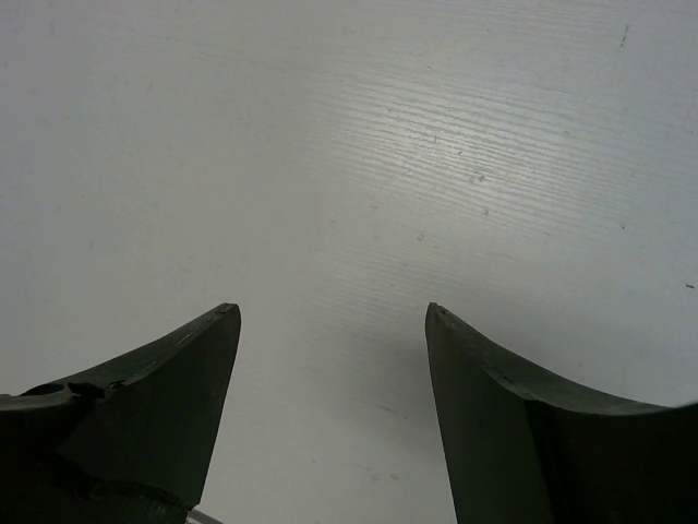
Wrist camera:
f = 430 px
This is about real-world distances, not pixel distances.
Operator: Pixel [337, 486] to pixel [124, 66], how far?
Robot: ~0.389 m
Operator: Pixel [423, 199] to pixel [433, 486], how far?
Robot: ~0.210 m
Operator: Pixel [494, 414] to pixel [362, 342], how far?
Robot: ~0.239 m
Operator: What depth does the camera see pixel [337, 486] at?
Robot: ~0.336 m
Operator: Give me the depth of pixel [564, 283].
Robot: ~0.275 m
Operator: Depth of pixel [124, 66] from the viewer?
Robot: ~0.358 m
